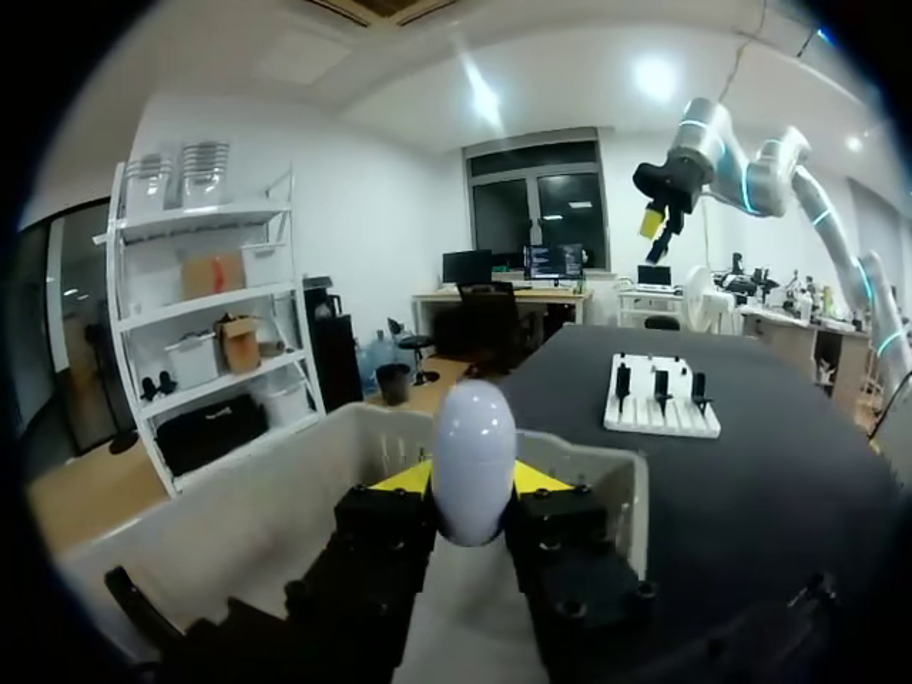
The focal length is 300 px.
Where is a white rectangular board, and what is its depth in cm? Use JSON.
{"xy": [659, 419], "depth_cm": 30.6}
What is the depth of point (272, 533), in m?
0.158
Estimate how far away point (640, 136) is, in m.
2.171
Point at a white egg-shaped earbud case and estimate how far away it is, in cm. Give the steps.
Pixel: (470, 453)
Opposite edges: (433, 463), (515, 463)
Apparent size = 515 - 433 = 82 px
Physical size: about 2.4 cm
Depth = focal length * physical size / apparent size = 300 * 2.4 / 82 = 8.8 cm
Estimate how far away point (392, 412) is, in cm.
23.5
